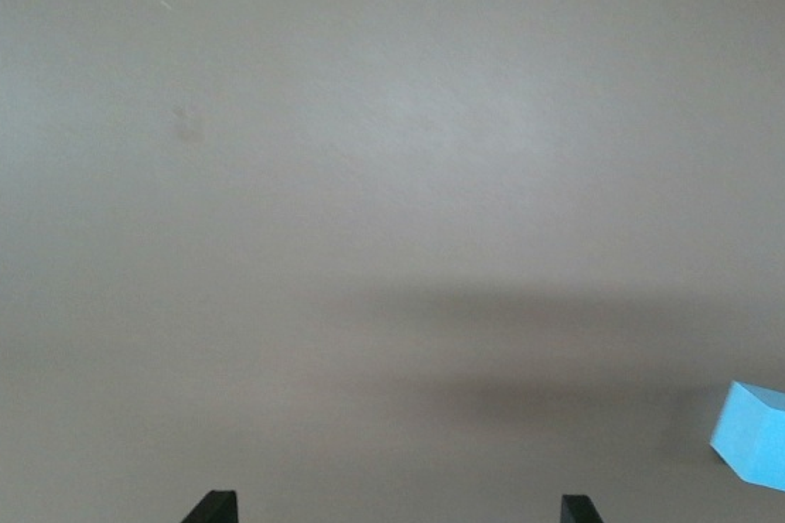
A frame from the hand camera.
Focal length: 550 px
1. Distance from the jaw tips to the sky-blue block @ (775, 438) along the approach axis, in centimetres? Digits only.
22.7
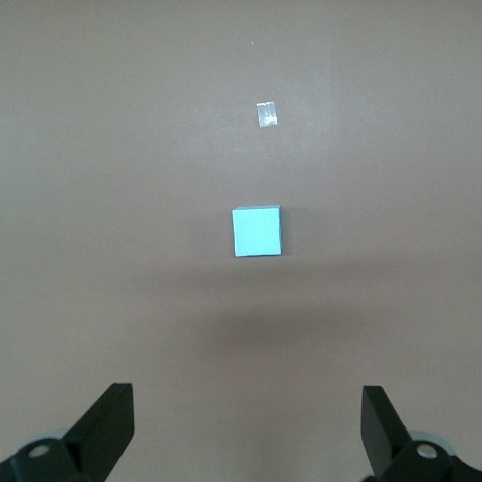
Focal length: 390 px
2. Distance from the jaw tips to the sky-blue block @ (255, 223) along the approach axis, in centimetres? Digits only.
33.4
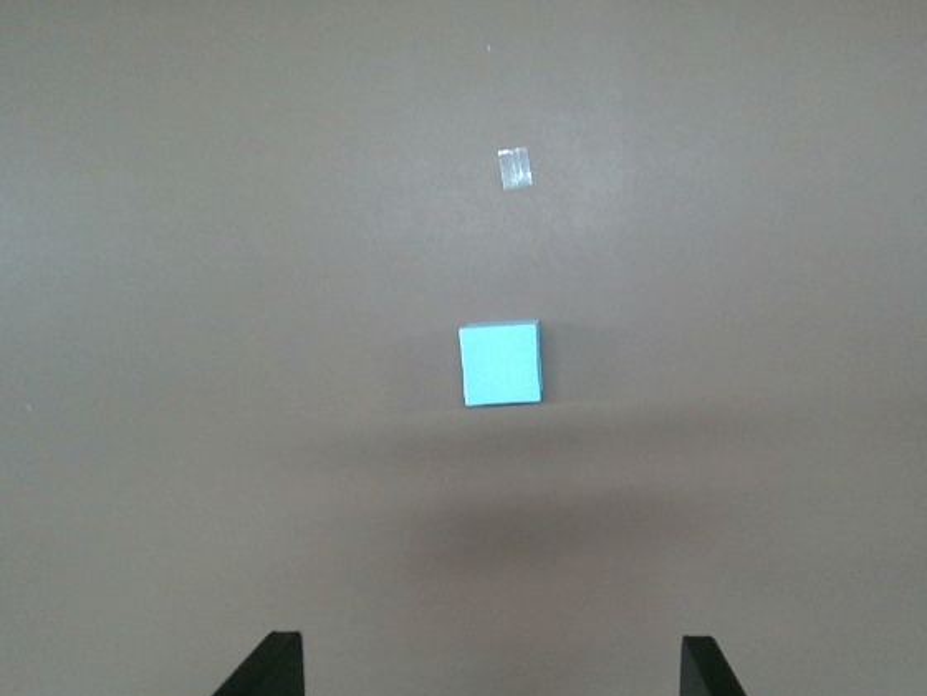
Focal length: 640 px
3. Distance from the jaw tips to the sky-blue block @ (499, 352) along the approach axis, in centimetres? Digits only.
33.3
